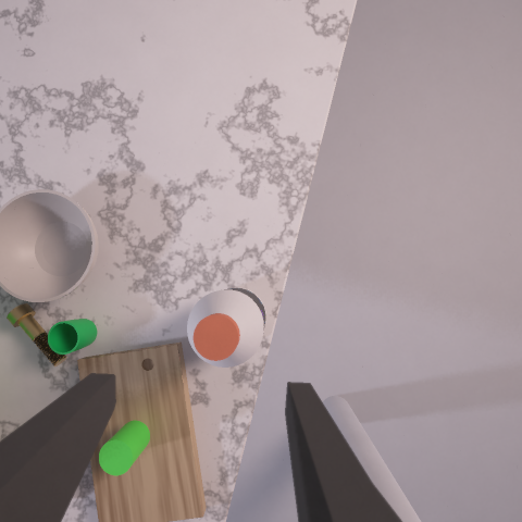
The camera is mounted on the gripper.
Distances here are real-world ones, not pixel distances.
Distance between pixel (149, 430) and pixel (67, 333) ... 136 mm
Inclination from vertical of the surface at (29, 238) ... 50 degrees
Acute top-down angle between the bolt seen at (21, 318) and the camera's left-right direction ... 47 degrees
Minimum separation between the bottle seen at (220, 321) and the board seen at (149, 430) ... 37 mm
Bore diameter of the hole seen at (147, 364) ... 13 mm
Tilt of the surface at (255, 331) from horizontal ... 62 degrees
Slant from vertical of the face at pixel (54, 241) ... 90 degrees
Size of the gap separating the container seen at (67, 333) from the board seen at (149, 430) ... 11 mm
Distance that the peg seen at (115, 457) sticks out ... 50 mm
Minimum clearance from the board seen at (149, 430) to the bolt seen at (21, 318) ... 15 mm
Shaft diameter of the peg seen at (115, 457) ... 31 mm
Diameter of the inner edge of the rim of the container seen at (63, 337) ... 29 mm
